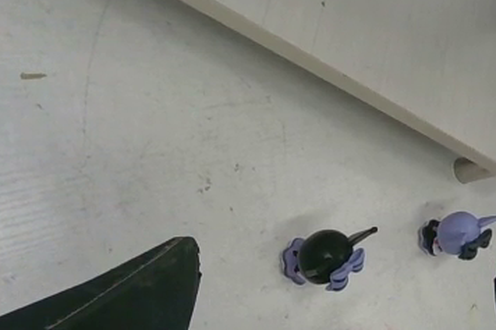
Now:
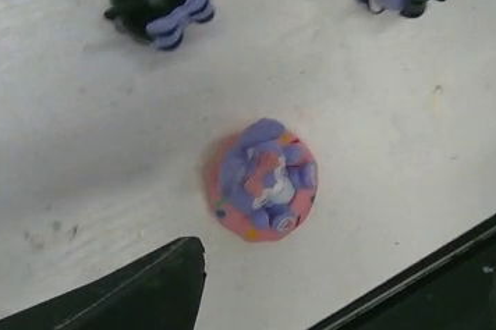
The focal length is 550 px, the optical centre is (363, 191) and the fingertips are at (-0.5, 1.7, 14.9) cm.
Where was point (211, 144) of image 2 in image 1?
out of view
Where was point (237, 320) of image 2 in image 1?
out of view
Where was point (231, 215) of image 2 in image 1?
out of view
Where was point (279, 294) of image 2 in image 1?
out of view
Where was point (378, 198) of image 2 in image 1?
out of view
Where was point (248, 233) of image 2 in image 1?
out of view
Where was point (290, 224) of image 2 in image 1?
out of view
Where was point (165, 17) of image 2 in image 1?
[338, 269]
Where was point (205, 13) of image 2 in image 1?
[360, 266]
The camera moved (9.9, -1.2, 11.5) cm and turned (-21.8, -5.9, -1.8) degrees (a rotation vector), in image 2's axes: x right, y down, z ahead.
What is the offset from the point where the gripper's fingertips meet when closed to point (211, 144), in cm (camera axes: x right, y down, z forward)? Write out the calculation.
Match in image 1: out of view, so can't triangulate
Depth ≈ 28.6 cm
Right of the camera = (x - centre x) * depth / focal length = (211 - 363) * 28.6 / 550 = -7.9 cm
Down from the camera = (y - centre y) * depth / focal length = (144 - 191) * 28.6 / 550 = -2.4 cm
Offset = (right, down, depth) - fingertips = (-7.9, -2.4, 28.6) - (-0.5, 1.7, 14.9) = (-7.4, -4.1, 13.7) cm
Between the fingers? no
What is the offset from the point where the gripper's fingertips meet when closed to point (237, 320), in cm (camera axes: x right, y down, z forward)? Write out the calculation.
Match in image 1: out of view, so can't triangulate
Depth ≈ 31.1 cm
Right of the camera = (x - centre x) * depth / focal length = (237 - 363) * 31.1 / 550 = -7.1 cm
Down from the camera = (y - centre y) * depth / focal length = (320 - 191) * 31.1 / 550 = 7.3 cm
Offset = (right, down, depth) - fingertips = (-7.1, 7.3, 31.1) - (-0.5, 1.7, 14.9) = (-6.6, 5.6, 16.2) cm
Between the fingers? no
